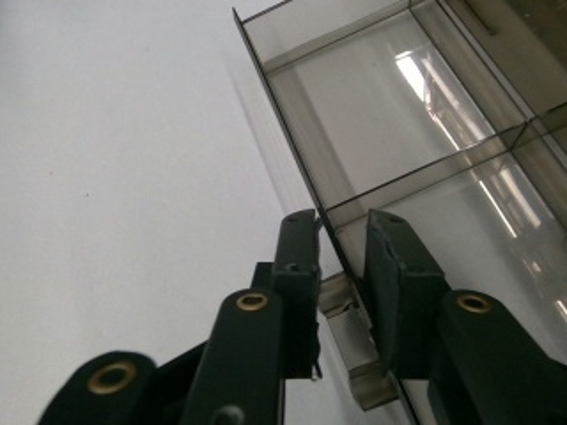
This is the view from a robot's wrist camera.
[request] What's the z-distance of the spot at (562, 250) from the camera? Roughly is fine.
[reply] about 11 cm
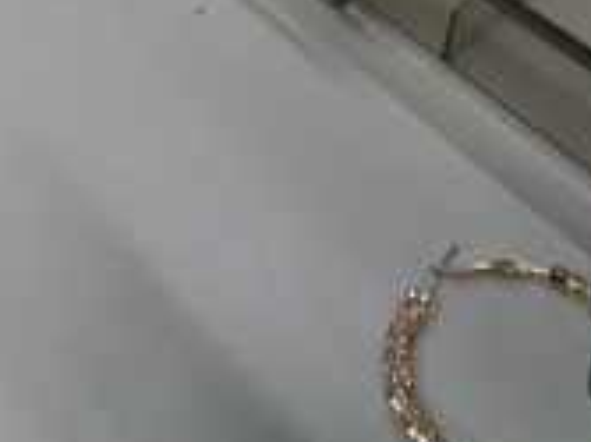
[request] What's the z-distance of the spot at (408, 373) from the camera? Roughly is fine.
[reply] about 14 cm
